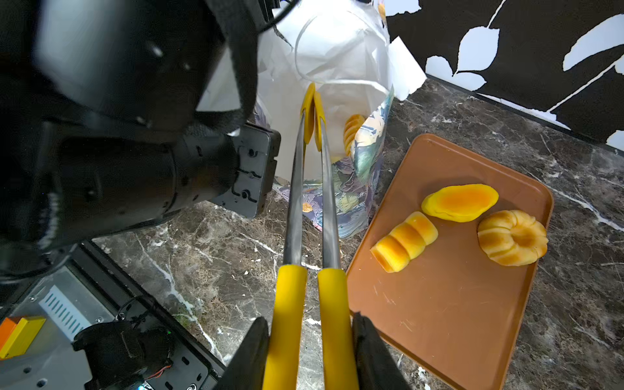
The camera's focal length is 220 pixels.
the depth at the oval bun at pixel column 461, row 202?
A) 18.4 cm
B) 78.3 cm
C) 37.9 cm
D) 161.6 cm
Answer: C) 37.9 cm
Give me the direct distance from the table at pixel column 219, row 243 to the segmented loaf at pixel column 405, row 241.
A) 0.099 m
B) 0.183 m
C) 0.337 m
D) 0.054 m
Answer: C) 0.337 m
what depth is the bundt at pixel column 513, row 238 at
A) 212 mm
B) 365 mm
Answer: B) 365 mm
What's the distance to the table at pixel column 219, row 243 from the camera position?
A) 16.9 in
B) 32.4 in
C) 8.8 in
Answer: A) 16.9 in
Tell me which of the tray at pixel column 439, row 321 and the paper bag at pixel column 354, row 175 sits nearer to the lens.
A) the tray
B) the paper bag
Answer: B) the paper bag
